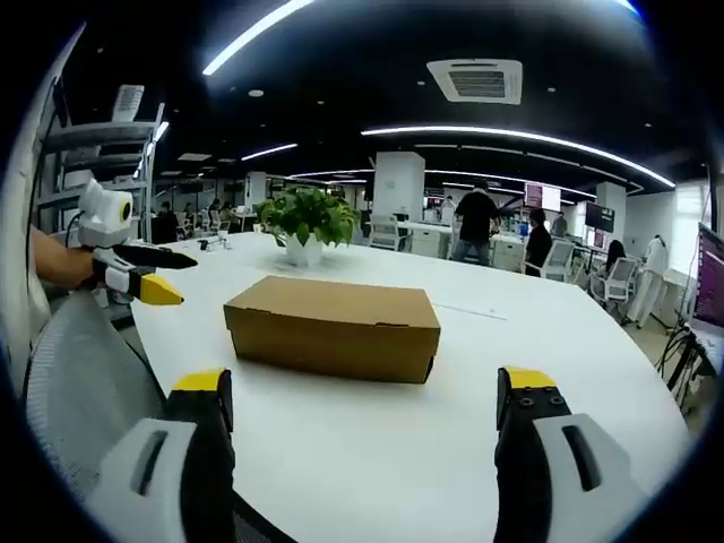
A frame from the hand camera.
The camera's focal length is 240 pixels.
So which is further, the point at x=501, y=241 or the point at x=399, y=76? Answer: the point at x=501, y=241
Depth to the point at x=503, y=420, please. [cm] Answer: 6.3 cm
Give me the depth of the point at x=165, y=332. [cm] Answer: 33.6 cm
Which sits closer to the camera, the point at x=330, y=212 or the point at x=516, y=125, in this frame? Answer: the point at x=330, y=212
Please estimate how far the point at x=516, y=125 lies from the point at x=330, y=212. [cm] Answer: 354.3 cm
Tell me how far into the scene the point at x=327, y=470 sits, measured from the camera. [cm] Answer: 16.2 cm
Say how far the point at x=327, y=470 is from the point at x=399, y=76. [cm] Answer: 309.5 cm
